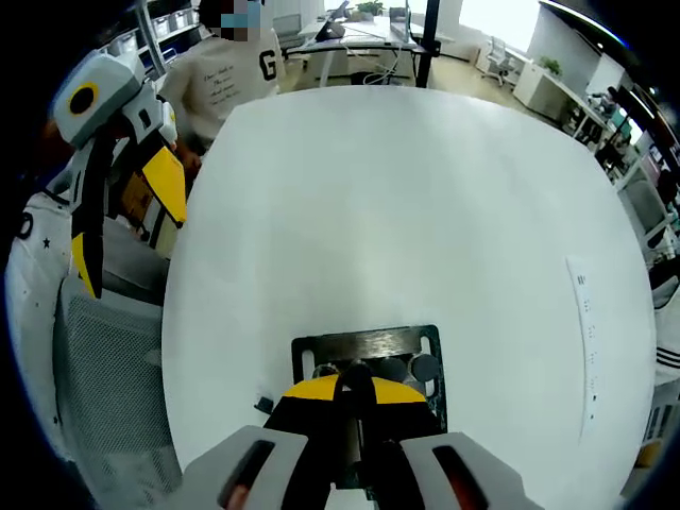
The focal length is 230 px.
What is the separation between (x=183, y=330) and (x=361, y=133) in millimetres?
373

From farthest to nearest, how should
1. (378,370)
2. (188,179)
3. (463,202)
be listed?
(188,179)
(463,202)
(378,370)

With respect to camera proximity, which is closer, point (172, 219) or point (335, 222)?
point (172, 219)

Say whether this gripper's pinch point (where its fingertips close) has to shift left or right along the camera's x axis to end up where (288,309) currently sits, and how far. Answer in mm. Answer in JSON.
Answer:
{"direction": "left", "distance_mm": 65}

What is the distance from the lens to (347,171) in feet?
0.91

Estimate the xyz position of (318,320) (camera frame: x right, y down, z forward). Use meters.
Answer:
(-0.031, 0.049, 0.211)

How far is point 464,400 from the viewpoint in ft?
0.58

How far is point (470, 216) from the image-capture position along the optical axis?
25.0 centimetres

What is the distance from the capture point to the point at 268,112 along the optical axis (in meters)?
0.35

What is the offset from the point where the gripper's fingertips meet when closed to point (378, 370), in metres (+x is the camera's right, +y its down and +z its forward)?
(0.015, 0.004, 0.011)

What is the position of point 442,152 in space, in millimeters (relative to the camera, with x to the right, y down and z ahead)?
(142, -180, 293)

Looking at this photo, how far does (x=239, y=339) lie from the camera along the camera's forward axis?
20.4 cm

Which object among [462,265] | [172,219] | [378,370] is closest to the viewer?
[172,219]

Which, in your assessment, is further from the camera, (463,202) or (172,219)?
(463,202)

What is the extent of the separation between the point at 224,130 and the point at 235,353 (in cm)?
41.6

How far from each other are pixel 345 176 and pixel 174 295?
270 millimetres

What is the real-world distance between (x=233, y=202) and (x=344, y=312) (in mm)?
209

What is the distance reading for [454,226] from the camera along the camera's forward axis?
0.803 feet

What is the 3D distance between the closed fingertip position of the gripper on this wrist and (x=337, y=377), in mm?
25

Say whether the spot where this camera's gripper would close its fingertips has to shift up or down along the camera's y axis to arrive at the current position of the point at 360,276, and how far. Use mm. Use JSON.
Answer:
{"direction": "up", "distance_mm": 54}

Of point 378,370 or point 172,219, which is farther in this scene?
point 378,370

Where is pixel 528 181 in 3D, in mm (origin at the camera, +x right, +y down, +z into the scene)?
(310, -154, 279)

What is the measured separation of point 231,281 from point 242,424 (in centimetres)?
15.8

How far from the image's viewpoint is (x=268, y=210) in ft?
0.84

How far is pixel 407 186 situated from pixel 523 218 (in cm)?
18.2

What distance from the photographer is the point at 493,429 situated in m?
0.16

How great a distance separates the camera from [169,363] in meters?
0.19
